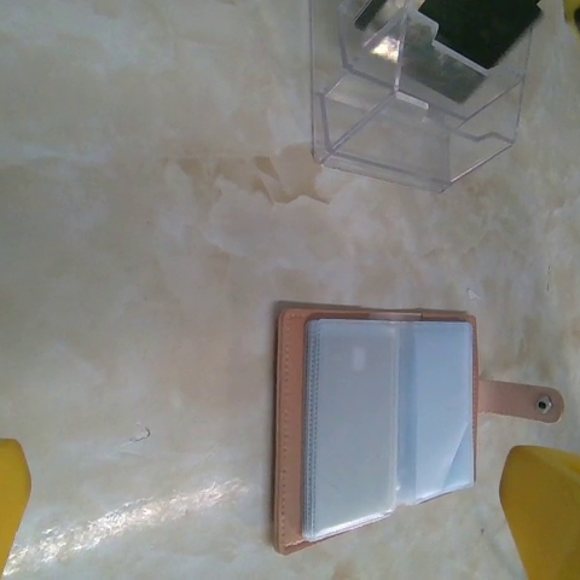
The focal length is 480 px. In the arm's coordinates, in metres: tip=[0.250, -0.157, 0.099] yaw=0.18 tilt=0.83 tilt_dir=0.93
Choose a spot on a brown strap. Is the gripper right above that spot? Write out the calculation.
Brown strap: at (514, 399)
Going straight down, the gripper lands at: (104, 409)
Offset right in the image ≈ 0.247 m
Offset up in the image ≈ -0.015 m (measured parallel to the ground, though from here the point appears above the landing spot)
Image right, in the arm's axes = (cos(yaw), sin(yaw)) = (cos(0.18), sin(0.18)) = (0.984, 0.179)
Image up, in the arm's axes = (-sin(yaw), cos(yaw)) = (-0.179, 0.984)
Move = offset right × image right + offset up × image up = 0.247 × (0.984, 0.179) + (-0.015) × (-0.179, 0.984) = (0.246, 0.029) m
Target = tip + move = (0.250, -0.157) + (0.246, 0.029) = (0.496, -0.128) m
Length of the move = √(0.246² + 0.029²) = 0.248 m
Lined up (within 0.02 m)? 0.248 ≥ 0.02, so no
